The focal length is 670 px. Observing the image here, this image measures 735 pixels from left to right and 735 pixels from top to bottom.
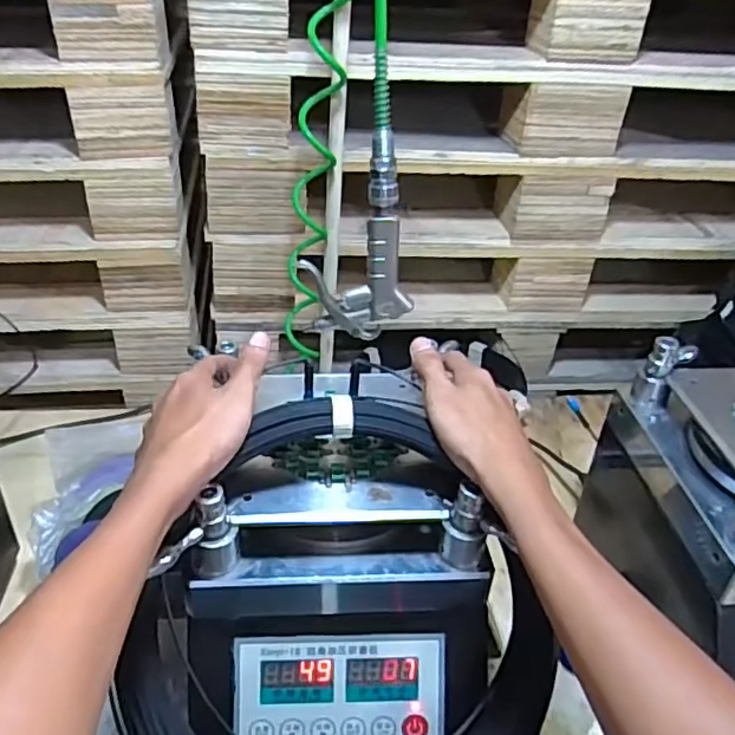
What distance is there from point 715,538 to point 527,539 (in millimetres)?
221

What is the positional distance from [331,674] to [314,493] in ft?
0.438

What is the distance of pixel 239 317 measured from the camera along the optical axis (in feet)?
3.378

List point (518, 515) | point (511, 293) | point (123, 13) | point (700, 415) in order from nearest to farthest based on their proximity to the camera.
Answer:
1. point (518, 515)
2. point (700, 415)
3. point (123, 13)
4. point (511, 293)

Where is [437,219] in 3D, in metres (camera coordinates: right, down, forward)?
(0.110, -0.235, 1.065)

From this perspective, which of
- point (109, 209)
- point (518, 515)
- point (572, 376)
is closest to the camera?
point (518, 515)

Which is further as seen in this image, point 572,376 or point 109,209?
point 572,376

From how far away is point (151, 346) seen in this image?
42.65 inches

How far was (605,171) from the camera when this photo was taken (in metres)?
0.988

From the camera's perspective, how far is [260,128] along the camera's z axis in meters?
0.901

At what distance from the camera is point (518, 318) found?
3.583 ft

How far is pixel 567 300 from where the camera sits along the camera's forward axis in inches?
43.05

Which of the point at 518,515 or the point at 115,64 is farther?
the point at 115,64

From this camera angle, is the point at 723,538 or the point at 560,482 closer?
the point at 723,538

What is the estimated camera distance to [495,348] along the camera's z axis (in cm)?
111.9

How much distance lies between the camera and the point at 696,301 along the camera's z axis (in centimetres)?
111.4

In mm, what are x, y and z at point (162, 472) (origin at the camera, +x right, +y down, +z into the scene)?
(-121, 62, 389)

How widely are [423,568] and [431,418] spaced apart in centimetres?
10.7

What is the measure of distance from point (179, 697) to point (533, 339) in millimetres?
818

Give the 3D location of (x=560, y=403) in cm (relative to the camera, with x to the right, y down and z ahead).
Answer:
(29.6, 5.5, 105.0)

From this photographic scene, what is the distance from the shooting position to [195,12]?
2.657 ft

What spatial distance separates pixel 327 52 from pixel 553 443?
0.602m

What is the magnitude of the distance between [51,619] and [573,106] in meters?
0.905
